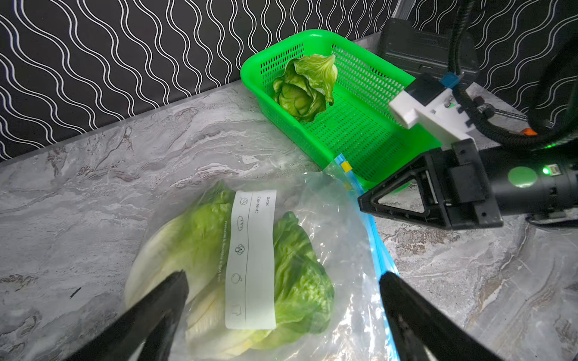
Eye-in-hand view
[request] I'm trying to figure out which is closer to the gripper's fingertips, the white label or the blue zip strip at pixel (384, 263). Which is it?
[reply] white label
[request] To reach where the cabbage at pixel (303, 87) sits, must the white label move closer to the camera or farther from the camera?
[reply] farther
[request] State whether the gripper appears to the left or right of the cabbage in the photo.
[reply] left
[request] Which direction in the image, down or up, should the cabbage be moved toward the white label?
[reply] down
